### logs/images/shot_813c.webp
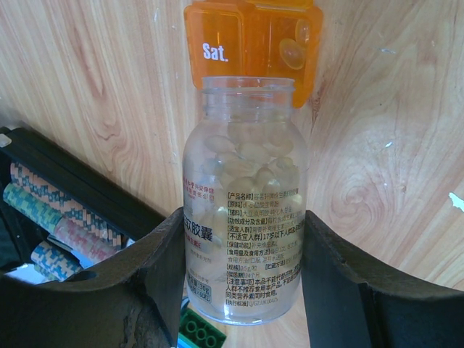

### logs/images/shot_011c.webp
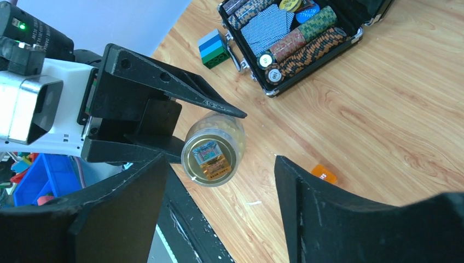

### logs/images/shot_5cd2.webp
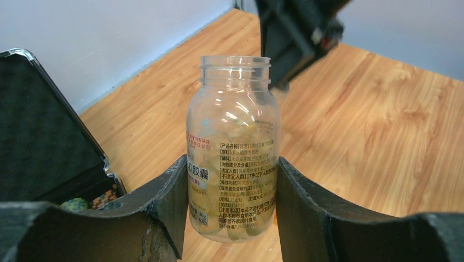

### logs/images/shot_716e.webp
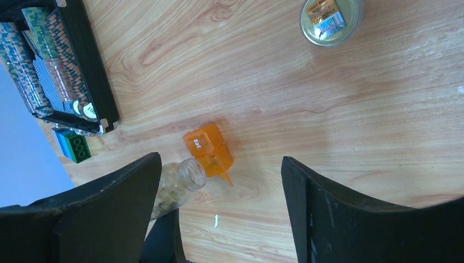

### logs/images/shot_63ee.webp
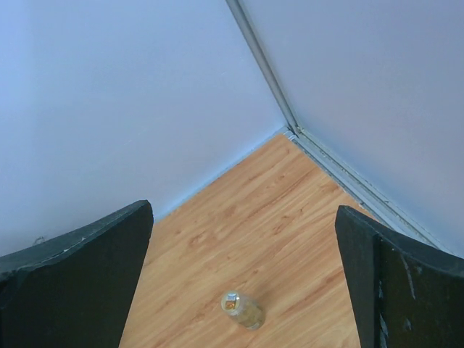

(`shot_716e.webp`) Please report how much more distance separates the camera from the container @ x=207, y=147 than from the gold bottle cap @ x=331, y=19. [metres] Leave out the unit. 0.107
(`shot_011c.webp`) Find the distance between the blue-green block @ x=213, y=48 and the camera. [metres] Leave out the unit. 0.580
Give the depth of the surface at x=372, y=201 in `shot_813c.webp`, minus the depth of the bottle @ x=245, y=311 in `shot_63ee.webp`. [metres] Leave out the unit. -0.371
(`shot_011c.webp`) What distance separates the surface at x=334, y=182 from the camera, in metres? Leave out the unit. 0.415
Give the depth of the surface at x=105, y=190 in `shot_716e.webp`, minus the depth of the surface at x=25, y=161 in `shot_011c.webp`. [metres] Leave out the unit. -0.723
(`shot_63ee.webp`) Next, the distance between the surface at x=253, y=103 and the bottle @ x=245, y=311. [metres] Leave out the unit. 0.542
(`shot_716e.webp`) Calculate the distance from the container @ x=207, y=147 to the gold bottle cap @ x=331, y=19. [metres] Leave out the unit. 0.169
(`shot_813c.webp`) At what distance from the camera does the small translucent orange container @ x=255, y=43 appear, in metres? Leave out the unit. 0.130
